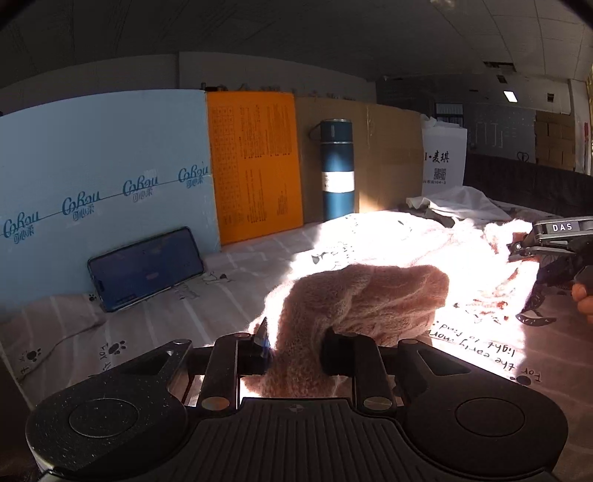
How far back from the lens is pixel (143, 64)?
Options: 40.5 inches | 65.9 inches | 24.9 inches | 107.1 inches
107.1 inches
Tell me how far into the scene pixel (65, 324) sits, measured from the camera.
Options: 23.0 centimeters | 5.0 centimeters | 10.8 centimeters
23.0 centimeters
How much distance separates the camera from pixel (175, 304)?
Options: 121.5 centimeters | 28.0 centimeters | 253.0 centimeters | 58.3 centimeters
28.0 centimeters
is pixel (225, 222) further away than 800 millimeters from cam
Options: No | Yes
No
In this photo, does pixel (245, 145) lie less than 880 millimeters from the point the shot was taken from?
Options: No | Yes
Yes
